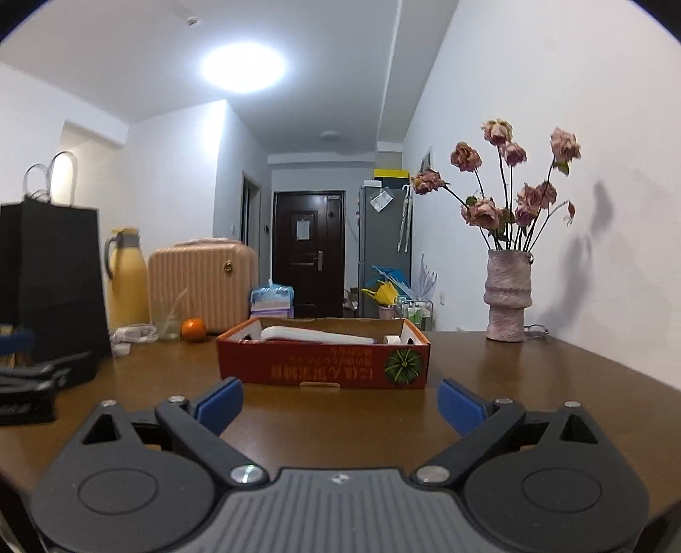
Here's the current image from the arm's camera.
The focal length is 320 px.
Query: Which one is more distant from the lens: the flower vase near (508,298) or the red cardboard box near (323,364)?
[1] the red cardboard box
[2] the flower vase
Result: [2] the flower vase
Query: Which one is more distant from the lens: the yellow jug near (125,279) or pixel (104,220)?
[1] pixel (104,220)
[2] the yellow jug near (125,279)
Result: [1] pixel (104,220)
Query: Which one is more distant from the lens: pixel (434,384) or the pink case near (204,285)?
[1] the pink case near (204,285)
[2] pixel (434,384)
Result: [1] the pink case near (204,285)
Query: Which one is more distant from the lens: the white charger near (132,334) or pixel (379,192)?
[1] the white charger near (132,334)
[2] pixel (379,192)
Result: [2] pixel (379,192)
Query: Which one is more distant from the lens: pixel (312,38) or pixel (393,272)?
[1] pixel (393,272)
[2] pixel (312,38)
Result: [1] pixel (393,272)
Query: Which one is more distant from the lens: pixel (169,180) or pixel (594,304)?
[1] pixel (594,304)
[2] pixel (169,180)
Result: [2] pixel (169,180)
